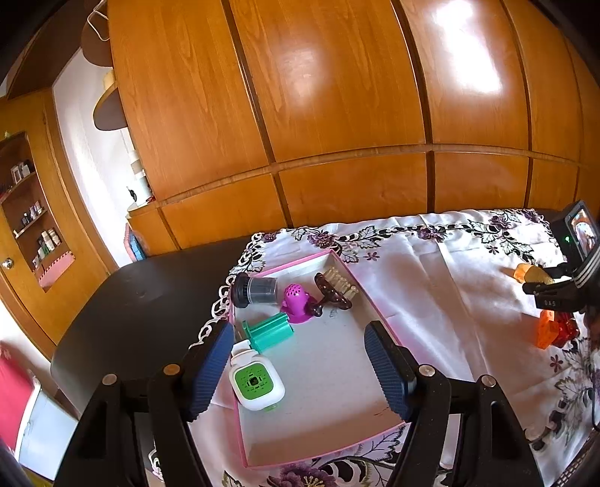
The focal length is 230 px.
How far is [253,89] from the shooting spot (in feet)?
1.329

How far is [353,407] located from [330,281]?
0.160 m

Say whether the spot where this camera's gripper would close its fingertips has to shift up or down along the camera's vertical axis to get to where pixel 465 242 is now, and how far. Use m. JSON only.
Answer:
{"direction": "up", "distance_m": 0.074}

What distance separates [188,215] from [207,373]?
2.110 ft

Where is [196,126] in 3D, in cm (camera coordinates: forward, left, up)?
(46.2, 25.2, 33.8)

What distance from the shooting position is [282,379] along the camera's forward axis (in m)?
0.250

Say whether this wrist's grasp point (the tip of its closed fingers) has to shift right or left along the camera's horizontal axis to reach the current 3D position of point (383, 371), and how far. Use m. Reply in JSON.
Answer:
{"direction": "right", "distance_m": 0.036}

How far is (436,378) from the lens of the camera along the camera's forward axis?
0.212 ft

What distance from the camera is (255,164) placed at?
51.8cm

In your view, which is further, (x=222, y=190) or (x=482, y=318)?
(x=222, y=190)

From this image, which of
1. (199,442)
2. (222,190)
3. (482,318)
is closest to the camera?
(199,442)

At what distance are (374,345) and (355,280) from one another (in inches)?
9.04

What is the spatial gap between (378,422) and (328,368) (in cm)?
9.0

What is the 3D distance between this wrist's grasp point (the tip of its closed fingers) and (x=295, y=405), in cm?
15.2

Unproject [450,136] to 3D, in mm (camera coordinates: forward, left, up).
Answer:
(406, -371, 305)

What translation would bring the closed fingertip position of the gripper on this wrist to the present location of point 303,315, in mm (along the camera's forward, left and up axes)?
(191, -9, -42)

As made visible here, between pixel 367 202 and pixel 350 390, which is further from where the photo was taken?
pixel 367 202

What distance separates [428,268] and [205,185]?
0.561m

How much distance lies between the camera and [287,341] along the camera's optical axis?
0.974 feet

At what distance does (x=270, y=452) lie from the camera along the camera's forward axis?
17.6 centimetres

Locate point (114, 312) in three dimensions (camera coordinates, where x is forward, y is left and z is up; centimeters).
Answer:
(47.5, 50.5, -14.0)

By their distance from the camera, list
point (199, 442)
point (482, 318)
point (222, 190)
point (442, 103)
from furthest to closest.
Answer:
point (222, 190) → point (442, 103) → point (482, 318) → point (199, 442)

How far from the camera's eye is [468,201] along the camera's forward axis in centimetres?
49.2

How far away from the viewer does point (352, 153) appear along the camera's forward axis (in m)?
0.481

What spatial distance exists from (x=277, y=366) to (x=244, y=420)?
8.4 cm

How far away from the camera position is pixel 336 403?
211 millimetres

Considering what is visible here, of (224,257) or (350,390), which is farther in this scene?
(224,257)
